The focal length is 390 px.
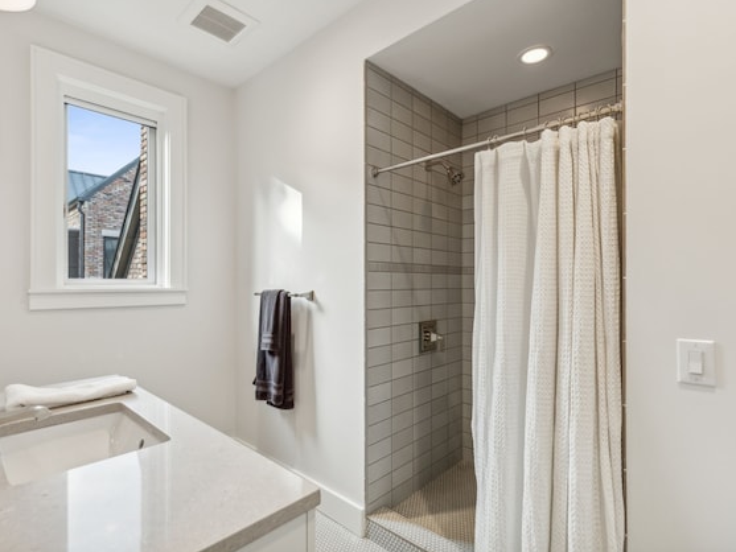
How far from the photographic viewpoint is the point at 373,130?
1.83 meters

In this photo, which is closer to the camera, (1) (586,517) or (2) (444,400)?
(1) (586,517)

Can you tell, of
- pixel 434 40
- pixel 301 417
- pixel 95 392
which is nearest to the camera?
pixel 95 392

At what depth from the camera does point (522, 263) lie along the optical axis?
1356mm

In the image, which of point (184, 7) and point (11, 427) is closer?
point (11, 427)

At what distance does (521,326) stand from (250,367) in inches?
69.6

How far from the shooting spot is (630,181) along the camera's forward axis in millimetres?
1105

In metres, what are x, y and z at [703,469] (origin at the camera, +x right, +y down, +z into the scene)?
(0.84, 0.49, 1.00)

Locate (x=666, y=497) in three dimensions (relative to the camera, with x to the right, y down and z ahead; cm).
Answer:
(79, 59, 105)

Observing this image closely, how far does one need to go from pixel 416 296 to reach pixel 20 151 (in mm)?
2059

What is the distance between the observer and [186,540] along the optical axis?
25.1 inches

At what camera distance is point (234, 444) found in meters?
1.00

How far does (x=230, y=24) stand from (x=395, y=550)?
2585 mm

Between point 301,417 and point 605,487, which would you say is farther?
point 301,417

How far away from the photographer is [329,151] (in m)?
1.94

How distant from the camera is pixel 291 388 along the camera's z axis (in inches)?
81.5

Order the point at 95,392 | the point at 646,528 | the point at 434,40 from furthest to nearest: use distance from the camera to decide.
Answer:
1. the point at 434,40
2. the point at 95,392
3. the point at 646,528

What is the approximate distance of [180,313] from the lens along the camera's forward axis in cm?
234

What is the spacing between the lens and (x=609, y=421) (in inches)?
44.8

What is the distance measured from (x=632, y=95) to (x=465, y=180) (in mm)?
1383

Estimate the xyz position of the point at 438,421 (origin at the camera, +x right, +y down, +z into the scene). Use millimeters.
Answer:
(404, 846, 2253)

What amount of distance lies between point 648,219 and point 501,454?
2.84 ft

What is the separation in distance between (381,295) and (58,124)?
1.85m
